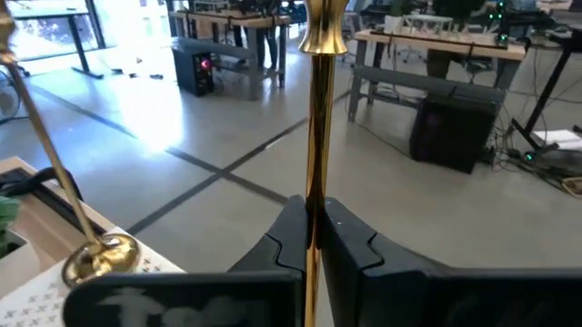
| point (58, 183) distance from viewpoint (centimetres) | 62.6 |
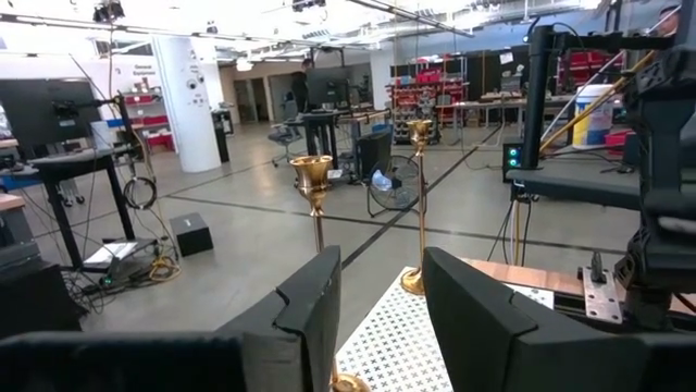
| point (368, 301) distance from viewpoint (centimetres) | 212.0 |
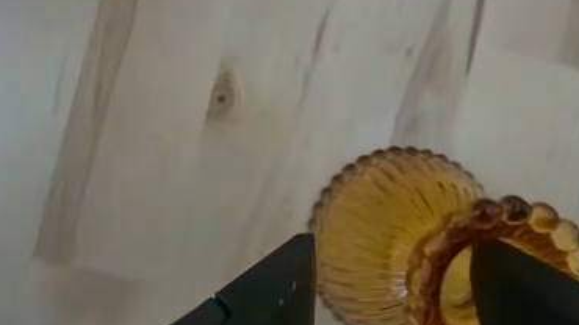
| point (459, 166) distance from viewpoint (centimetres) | 17.6 |
